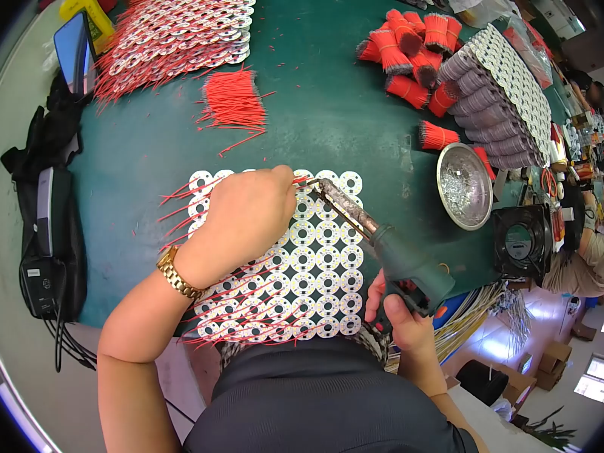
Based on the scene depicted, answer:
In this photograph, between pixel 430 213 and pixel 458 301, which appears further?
pixel 458 301

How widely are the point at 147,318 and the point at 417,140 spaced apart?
41.6cm

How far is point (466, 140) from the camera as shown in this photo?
0.323 meters

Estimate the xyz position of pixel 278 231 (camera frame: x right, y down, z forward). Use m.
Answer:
(-0.022, 0.004, 0.213)

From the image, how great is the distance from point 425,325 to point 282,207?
193mm

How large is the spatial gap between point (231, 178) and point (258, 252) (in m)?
0.077

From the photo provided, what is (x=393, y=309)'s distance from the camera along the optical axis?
195mm

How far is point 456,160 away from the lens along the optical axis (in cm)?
29.9

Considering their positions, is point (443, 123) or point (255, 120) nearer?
point (255, 120)

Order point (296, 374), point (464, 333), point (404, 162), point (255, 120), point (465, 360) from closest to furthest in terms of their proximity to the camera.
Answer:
1. point (296, 374)
2. point (255, 120)
3. point (404, 162)
4. point (464, 333)
5. point (465, 360)

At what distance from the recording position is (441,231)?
308 mm

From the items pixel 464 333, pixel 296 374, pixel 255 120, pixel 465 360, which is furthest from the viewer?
pixel 465 360

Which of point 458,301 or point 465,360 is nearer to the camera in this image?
point 458,301

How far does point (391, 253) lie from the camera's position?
7.41 inches

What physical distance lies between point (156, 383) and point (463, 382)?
1.848m

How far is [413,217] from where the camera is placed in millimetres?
299

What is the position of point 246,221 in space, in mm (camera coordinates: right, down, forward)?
(-48, -4, 196)

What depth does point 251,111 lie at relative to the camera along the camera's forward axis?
261mm

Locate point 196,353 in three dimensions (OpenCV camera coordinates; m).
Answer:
(-0.516, 0.617, 0.922)

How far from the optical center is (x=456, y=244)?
0.313m

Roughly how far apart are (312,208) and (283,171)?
0.068m

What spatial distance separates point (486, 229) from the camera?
1.059 ft

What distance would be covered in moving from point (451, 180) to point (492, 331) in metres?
1.899
